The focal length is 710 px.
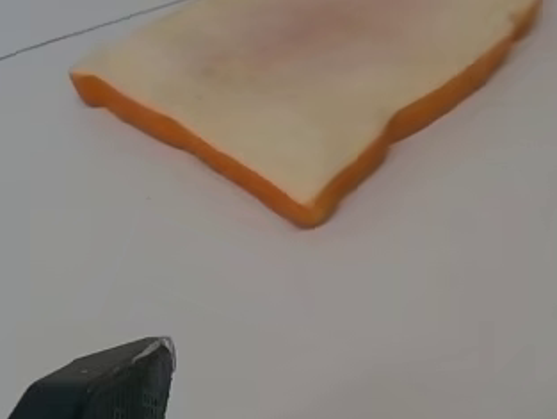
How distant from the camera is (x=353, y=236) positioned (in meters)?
0.187

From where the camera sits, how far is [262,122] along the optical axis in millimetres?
219

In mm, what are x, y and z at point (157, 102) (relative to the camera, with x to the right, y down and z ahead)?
(-37, -33, 231)

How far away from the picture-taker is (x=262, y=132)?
21.4cm

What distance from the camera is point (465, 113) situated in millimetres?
217

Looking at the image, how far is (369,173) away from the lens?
203mm

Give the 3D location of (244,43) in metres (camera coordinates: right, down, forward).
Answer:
(-0.011, -0.057, 0.256)

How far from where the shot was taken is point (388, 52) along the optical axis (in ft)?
0.774

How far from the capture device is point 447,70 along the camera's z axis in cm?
22.0

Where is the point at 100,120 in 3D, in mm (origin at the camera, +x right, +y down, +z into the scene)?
(-58, -29, 247)

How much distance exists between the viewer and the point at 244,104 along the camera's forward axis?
0.751 feet

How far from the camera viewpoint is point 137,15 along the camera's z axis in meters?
0.297
